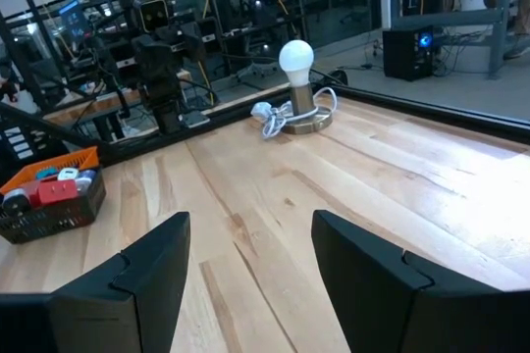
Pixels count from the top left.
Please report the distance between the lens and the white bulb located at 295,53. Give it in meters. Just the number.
0.572
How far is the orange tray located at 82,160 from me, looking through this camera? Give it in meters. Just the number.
0.619
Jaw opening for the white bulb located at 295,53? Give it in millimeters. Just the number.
58
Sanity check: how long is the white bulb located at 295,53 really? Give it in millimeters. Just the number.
81
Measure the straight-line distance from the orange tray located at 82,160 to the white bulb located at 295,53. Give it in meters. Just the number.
0.447
